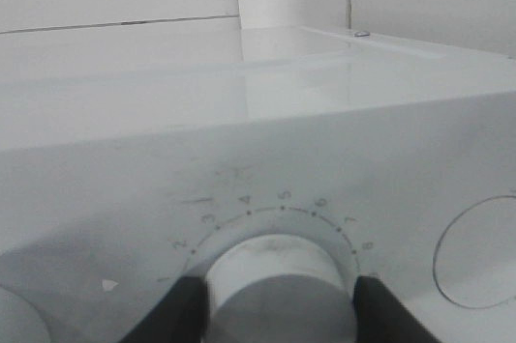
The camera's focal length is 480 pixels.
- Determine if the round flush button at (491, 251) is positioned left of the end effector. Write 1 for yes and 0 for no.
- 0
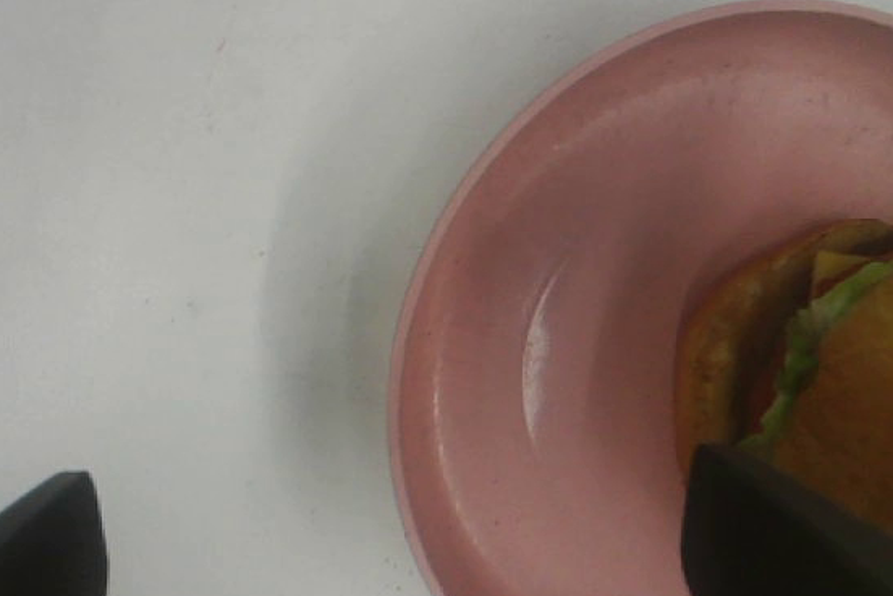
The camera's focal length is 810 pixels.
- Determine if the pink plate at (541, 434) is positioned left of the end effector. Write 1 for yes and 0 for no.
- 0
